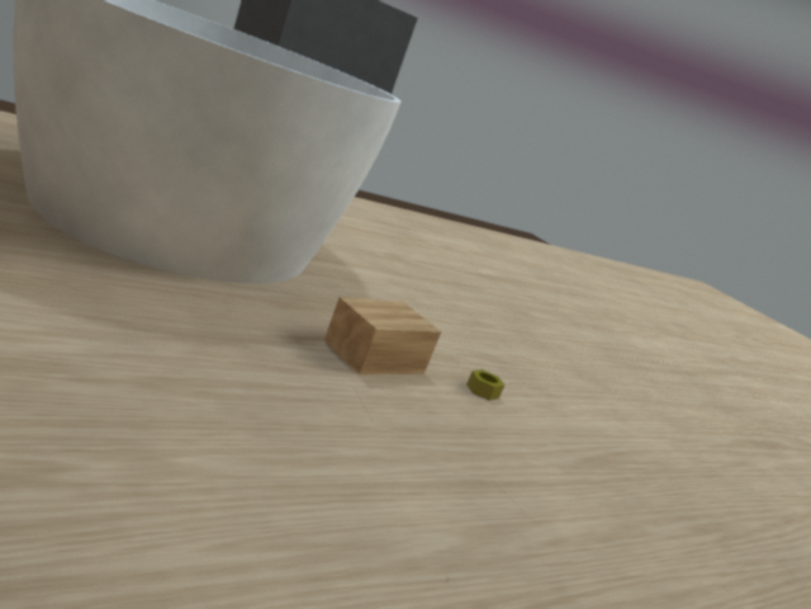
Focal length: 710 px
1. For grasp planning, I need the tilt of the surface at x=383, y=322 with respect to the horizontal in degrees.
About 1 deg
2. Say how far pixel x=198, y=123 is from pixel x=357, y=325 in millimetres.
About 141 mm
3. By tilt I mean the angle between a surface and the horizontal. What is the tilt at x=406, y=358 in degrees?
About 90 deg
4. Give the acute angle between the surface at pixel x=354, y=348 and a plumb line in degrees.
About 0 deg
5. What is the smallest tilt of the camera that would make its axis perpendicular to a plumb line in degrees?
About 18 deg
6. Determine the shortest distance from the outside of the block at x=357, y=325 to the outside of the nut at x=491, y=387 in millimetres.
About 29 mm
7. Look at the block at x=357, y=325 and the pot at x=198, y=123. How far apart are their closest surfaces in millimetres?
About 65 mm
